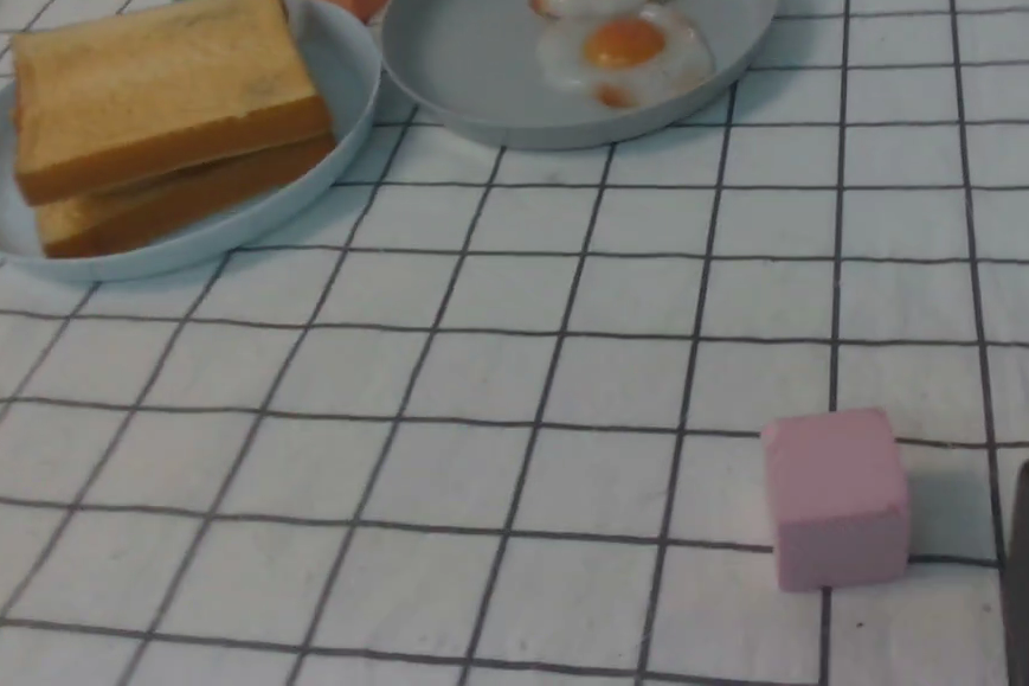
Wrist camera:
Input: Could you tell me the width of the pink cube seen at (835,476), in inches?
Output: 1.4in
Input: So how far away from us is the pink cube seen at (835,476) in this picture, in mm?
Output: 283mm
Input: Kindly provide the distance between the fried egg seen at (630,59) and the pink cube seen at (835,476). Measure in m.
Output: 0.259m
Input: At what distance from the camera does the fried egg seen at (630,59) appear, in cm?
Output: 48.5cm
